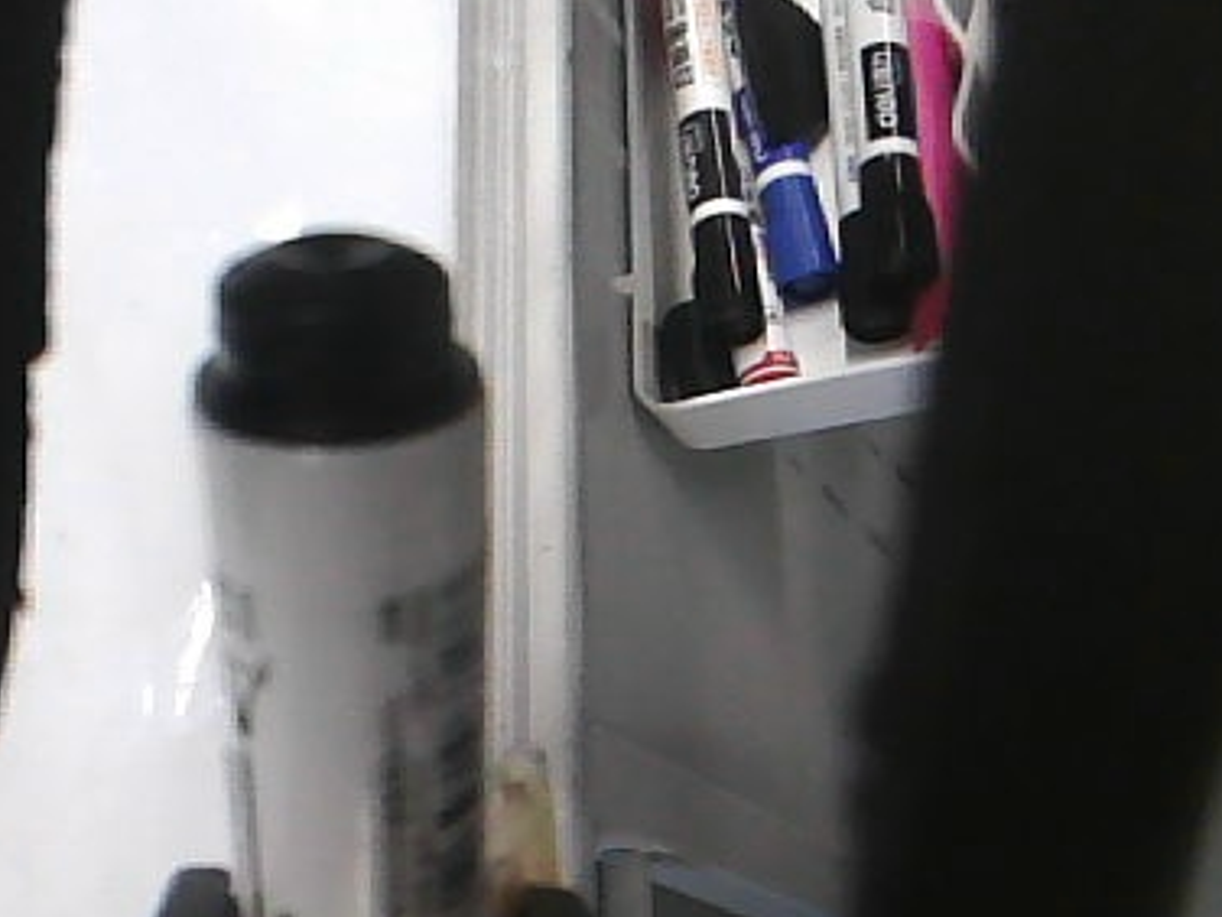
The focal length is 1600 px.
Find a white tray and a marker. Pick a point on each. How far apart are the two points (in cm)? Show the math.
White tray: at (788, 401), depth ≈ 40.3 cm
Marker: at (333, 648), depth ≈ 8.7 cm
Offset in the image plane ≈ 11.3 cm
Depth offset = 40.3 - 8.7 = 31.6 cm
Distance = √(offset in the image plane² + depth offset²) = √(11.3² + 31.6²) = 33.6 cm
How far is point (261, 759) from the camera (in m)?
0.091
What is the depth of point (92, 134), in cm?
24.5
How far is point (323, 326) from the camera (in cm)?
8.0
